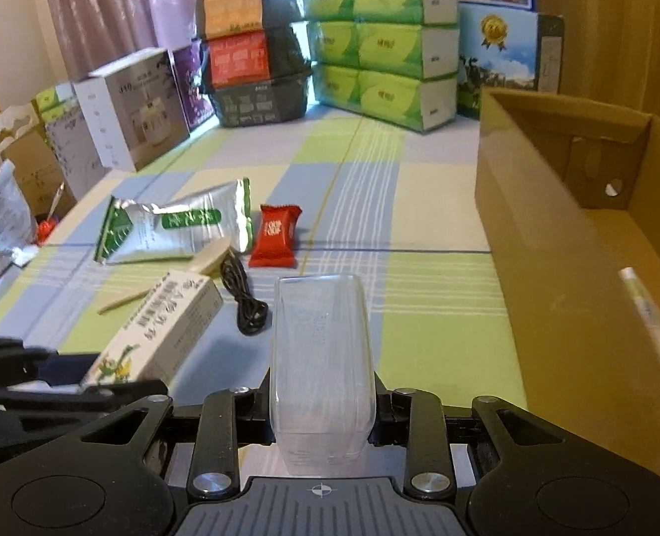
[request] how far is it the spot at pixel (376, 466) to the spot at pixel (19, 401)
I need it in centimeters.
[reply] 17.1 cm
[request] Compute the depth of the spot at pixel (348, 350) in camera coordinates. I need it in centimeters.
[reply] 9.9 cm
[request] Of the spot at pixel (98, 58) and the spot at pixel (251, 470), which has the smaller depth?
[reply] the spot at pixel (251, 470)
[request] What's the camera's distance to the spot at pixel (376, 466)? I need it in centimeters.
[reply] 17.4 cm
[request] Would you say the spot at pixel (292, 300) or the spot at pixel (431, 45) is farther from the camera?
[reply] the spot at pixel (431, 45)
